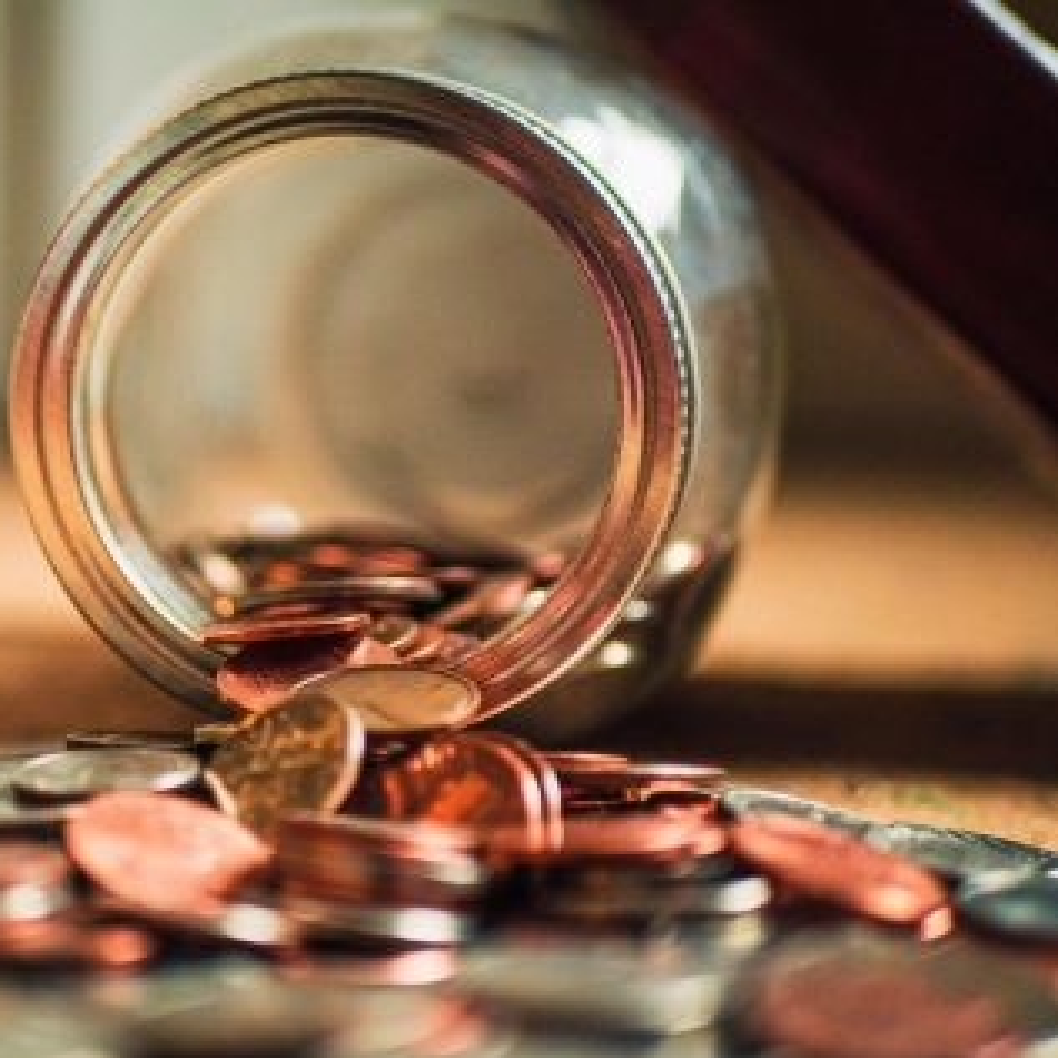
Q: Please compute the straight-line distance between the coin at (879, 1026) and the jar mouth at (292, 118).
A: 101 millimetres or so.
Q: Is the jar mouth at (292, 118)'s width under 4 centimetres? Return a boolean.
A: False
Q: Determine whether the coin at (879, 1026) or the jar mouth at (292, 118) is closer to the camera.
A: The coin.
